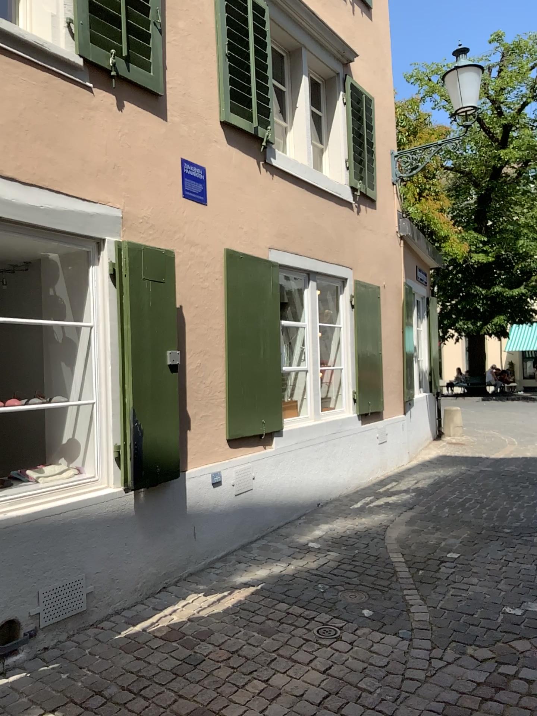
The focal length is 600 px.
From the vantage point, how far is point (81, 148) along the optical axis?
3508 millimetres

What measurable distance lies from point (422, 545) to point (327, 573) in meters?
0.89

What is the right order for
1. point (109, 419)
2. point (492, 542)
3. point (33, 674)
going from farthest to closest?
point (492, 542), point (109, 419), point (33, 674)

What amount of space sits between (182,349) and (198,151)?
59.3 inches

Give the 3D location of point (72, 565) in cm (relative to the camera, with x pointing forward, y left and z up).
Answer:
(333, 109, -116)

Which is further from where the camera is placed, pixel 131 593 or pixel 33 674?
pixel 131 593

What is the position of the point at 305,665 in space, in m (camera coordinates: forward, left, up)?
(2.93, -0.17, -1.51)

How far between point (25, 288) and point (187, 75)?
6.32 ft

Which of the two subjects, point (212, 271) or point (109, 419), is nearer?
point (109, 419)

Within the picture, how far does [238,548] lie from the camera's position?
15.1 feet

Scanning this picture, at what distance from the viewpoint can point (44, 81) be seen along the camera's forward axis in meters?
3.32

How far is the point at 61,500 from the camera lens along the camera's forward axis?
10.8 ft

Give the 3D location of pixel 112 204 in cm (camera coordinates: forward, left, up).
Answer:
(368, 97, 93)

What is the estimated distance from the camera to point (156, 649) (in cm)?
311

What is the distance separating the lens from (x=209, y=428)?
4445 millimetres

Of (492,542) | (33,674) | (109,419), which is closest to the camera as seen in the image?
(33,674)

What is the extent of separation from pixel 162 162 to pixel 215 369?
152 cm

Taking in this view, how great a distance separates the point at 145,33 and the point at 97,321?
1.94m

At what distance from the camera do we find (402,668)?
2.89 metres

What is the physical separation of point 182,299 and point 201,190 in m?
0.86

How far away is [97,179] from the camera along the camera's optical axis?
3.61m

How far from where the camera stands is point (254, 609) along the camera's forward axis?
139 inches
